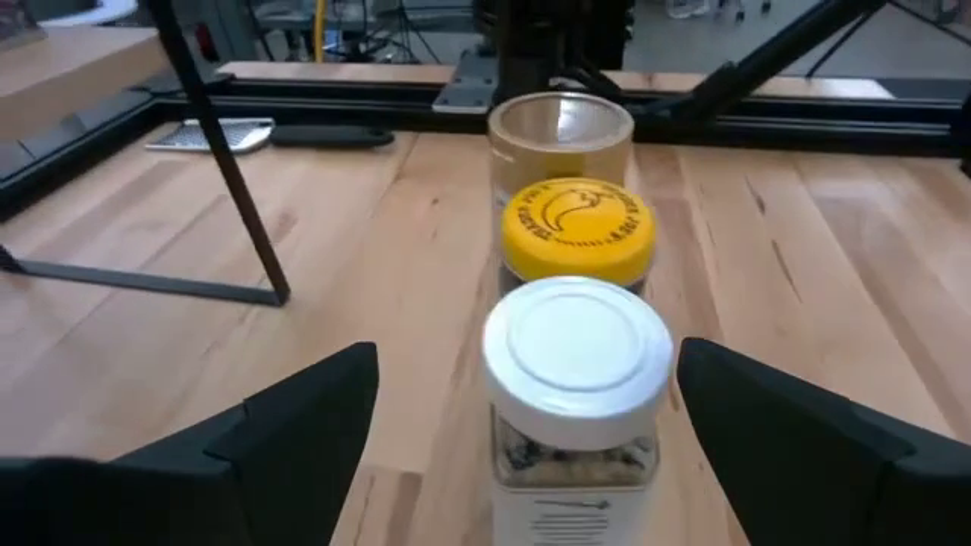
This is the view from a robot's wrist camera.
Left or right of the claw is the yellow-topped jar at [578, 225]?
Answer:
Right.
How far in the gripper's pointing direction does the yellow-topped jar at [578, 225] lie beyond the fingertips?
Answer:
5.1 cm.
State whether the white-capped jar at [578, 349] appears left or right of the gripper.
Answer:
Right.
